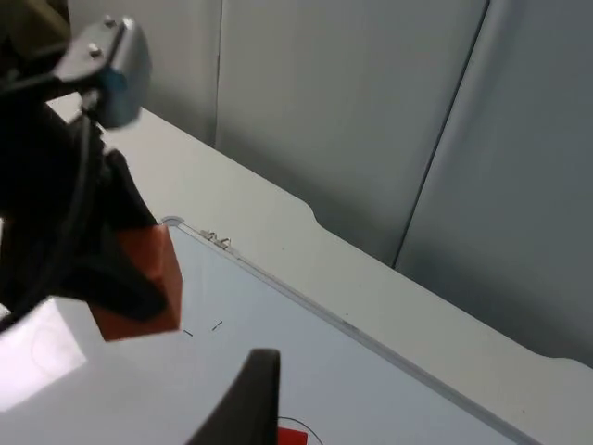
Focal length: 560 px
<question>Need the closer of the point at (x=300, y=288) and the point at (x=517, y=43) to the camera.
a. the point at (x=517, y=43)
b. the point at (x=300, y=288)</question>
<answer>a. the point at (x=517, y=43)</answer>
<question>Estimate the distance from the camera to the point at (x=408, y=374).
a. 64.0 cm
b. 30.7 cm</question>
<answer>a. 64.0 cm</answer>
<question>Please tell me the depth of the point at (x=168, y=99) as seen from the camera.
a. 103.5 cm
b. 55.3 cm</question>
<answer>a. 103.5 cm</answer>
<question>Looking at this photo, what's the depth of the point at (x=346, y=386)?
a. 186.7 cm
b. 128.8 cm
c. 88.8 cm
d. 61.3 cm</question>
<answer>d. 61.3 cm</answer>
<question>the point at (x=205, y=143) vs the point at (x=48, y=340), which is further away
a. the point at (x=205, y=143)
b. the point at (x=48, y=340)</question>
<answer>a. the point at (x=205, y=143)</answer>
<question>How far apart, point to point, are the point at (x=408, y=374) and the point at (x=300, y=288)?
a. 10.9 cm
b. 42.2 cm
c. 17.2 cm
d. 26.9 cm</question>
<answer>c. 17.2 cm</answer>
